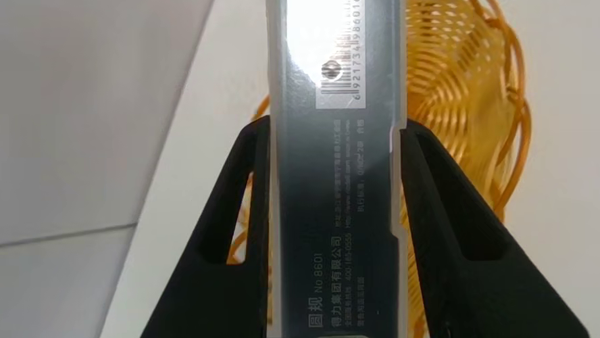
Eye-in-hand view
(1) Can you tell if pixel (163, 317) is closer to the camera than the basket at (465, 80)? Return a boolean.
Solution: True
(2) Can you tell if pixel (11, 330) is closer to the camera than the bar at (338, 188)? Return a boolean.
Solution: False
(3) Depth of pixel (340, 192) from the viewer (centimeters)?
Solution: 11.2cm.
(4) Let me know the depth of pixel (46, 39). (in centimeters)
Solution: 21.5cm.
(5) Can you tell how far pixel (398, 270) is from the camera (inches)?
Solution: 4.5in.
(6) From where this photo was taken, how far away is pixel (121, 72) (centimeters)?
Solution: 25.8cm.
